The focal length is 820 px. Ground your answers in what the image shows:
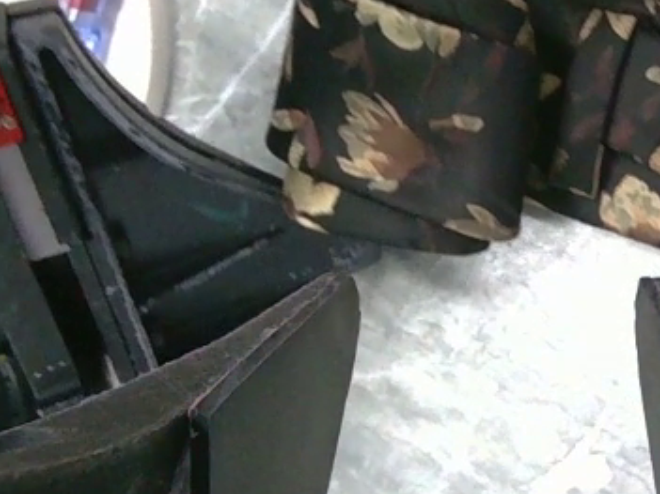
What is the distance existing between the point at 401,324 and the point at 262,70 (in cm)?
10.8

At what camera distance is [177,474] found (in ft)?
0.270

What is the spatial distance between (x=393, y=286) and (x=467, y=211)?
0.076m

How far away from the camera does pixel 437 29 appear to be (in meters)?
0.203

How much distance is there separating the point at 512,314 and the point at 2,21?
15.7cm

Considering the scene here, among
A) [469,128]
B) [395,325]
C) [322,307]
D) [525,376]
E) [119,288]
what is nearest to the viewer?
[322,307]

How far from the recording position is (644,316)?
0.129 metres

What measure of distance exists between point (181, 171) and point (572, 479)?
0.146m

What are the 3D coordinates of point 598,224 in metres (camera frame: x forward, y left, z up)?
(0.221, -0.075, 0.006)

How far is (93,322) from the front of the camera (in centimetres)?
23.4

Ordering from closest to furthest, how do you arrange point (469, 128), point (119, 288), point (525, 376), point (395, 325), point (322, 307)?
1. point (322, 307)
2. point (469, 128)
3. point (119, 288)
4. point (525, 376)
5. point (395, 325)

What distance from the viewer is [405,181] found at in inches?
8.49

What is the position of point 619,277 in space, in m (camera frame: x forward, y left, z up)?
(0.226, -0.083, -0.009)

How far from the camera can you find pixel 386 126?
0.215 metres

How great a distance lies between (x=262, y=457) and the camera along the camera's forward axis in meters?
0.105

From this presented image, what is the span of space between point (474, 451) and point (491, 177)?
10.5 centimetres

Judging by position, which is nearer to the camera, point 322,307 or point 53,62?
point 322,307

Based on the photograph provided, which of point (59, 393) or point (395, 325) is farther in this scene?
point (395, 325)

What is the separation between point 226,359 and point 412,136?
4.65 inches

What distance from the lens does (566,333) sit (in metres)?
0.240

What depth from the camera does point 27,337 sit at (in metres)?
0.216

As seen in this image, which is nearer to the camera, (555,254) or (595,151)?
(595,151)

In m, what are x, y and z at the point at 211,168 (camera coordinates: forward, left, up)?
(0.237, 0.031, 0.022)
